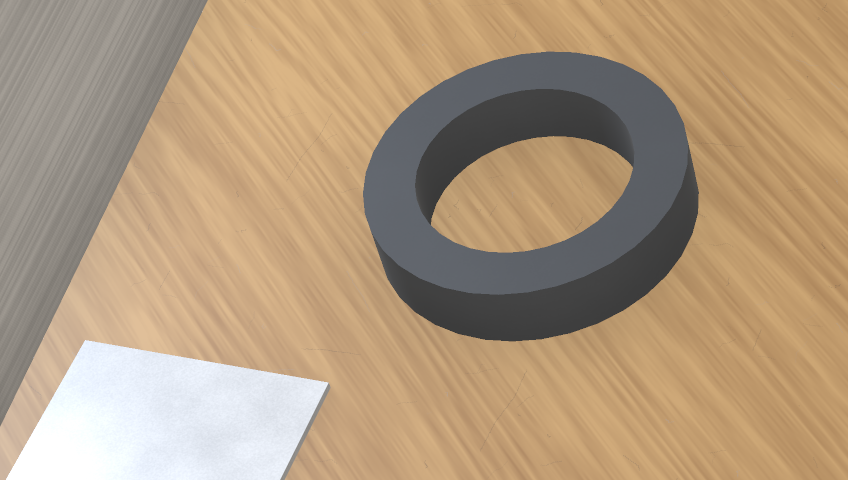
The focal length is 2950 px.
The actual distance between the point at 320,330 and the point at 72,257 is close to 102 millimeters.
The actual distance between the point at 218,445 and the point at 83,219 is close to 120 millimeters.
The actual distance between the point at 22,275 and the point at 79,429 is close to 59 millimeters.
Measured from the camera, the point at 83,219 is 1053 millimeters away.
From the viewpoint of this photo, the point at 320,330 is 1005 millimeters away.
